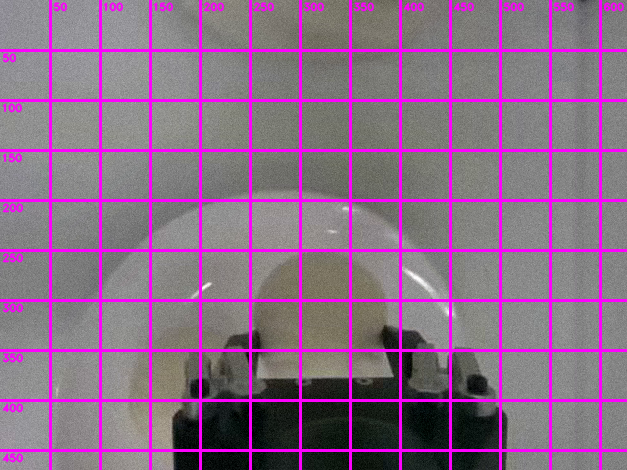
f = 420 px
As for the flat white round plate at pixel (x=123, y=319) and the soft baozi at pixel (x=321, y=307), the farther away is the flat white round plate.
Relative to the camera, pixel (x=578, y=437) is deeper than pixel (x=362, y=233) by 82 millimetres.
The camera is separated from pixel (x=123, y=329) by 284 millimetres.
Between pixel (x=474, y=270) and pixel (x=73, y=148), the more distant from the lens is pixel (x=474, y=270).
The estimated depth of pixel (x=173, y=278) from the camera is 295 millimetres.
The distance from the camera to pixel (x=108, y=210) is 293 millimetres.
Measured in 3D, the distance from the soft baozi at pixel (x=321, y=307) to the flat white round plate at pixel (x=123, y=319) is 146 millimetres.
